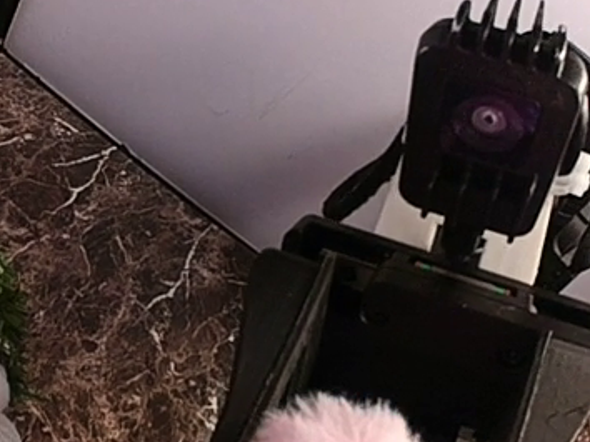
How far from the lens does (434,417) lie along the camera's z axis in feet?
0.552

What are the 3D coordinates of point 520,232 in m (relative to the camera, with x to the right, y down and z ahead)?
(0.055, 0.003, 0.132)

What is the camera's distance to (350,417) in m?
0.089

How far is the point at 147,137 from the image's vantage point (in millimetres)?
836

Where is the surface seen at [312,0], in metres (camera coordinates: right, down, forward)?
(0.020, -0.276, 0.682)

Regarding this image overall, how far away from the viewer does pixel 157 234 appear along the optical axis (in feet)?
2.265

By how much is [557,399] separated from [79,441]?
0.426m

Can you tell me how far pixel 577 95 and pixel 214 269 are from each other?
0.626 m

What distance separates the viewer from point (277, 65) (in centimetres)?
73.1

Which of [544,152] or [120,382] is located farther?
[120,382]

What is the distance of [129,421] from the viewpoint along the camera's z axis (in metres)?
0.484

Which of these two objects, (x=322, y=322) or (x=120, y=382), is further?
(x=120, y=382)

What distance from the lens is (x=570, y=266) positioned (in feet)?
0.872

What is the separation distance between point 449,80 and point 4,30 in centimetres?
91.5

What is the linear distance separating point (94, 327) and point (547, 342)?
486mm

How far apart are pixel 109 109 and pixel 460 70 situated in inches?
31.72

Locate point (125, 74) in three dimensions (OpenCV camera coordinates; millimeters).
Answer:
(-252, -215, 804)

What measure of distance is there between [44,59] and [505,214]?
34.65 inches

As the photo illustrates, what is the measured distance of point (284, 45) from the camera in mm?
717

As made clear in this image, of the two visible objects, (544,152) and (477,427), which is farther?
(477,427)

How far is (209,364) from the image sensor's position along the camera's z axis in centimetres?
58.8

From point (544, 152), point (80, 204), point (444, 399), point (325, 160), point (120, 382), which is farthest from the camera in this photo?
point (325, 160)

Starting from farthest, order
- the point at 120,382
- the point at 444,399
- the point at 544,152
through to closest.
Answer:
the point at 120,382, the point at 444,399, the point at 544,152
